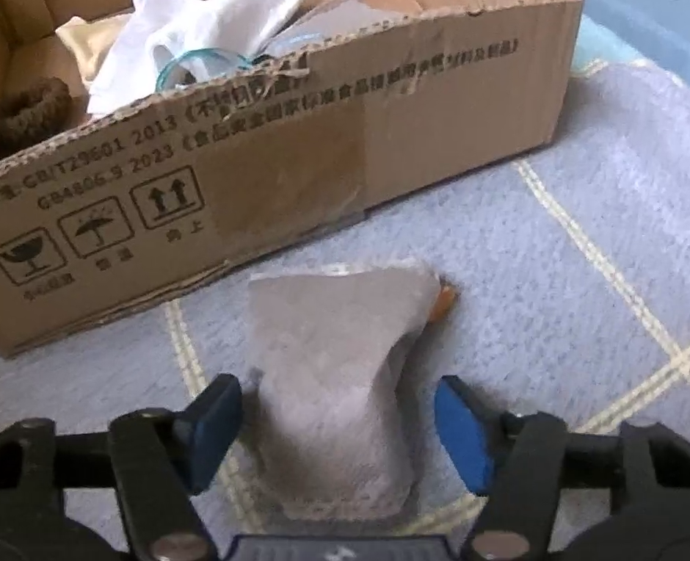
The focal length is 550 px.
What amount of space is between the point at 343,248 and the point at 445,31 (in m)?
0.088

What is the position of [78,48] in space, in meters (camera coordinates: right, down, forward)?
(-0.148, -0.128, 0.258)

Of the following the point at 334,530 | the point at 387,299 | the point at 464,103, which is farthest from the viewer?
the point at 464,103

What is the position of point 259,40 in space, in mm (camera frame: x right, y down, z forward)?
(-42, -116, 246)

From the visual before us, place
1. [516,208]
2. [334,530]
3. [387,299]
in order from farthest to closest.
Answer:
[516,208]
[387,299]
[334,530]

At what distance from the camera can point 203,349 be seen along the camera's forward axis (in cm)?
18.2

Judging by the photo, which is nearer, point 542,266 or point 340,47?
point 340,47

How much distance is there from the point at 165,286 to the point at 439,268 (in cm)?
10.0

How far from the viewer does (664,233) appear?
0.206 m

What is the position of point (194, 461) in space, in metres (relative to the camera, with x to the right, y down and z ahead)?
(-0.029, 0.035, 0.099)

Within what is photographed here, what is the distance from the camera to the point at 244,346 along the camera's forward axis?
0.182 meters

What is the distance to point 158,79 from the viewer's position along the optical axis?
0.686 feet

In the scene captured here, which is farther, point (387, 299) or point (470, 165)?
point (470, 165)

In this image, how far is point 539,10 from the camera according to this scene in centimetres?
16.7

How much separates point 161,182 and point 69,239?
0.034m

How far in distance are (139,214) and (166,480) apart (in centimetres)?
10.4

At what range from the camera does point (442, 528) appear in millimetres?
142

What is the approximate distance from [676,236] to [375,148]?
13.7cm

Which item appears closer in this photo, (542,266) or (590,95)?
(542,266)

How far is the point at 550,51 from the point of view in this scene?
18.5 cm

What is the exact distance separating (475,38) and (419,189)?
0.067 metres

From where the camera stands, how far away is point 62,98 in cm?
22.2

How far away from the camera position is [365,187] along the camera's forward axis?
7.82 inches
